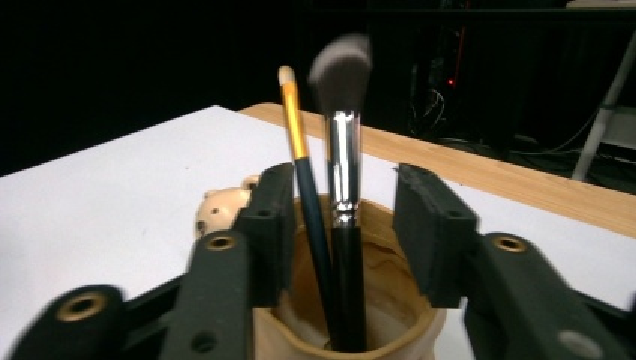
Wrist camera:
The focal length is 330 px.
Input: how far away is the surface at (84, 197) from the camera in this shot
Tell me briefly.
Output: I'd estimate 314 millimetres.
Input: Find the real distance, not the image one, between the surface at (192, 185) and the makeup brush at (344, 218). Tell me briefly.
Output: The distance is about 253 millimetres.
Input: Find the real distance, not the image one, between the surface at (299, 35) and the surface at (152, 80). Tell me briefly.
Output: Looks like 573 millimetres.
